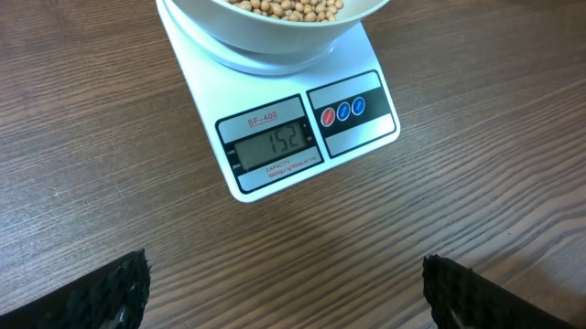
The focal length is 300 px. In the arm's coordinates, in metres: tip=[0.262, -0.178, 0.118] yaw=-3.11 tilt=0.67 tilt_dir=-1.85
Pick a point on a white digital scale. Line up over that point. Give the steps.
White digital scale: at (298, 114)
Where the gripper would land: (250, 241)
Offset right in the image ≈ 0.030 m
Offset up in the image ≈ 0.093 m
Image right, in the arm's axes = (cos(yaw), sin(yaw)) = (cos(-3.11), sin(-3.11)) = (-1.000, -0.032)
Image up, in the arm's axes = (-sin(yaw), cos(yaw)) = (0.032, -1.000)
Move = offset right * image right + offset up * image up = 0.030 * (-1.000, -0.032) + 0.093 * (0.032, -1.000) = (-0.027, -0.094) m
Goal = tip + move = (0.262, -0.178) + (-0.027, -0.094) = (0.235, -0.272) m
Distance to move = sqrt((-0.027)^2 + (-0.094)^2) = 0.098 m
Lined up to begin with (within 0.02 m)? 0.098 >= 0.02, so no
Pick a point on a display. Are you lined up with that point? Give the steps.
Display: at (281, 141)
Where the gripper would land: (250, 241)
Offset right in the image ≈ 0.018 m
Offset up in the image ≈ 0.072 m
Image right, in the arm's axes = (cos(yaw), sin(yaw)) = (cos(-3.11), sin(-3.11)) = (-1.000, -0.032)
Image up, in the arm's axes = (-sin(yaw), cos(yaw)) = (0.032, -1.000)
Move = offset right * image right + offset up * image up = 0.018 * (-1.000, -0.032) + 0.072 * (0.032, -1.000) = (-0.016, -0.073) m
Goal = tip + move = (0.262, -0.178) + (-0.016, -0.073) = (0.246, -0.251) m
Distance to move = sqrt((-0.016)^2 + (-0.073)^2) = 0.075 m
Lined up (within 0.02 m)? 0.075 >= 0.02, so no
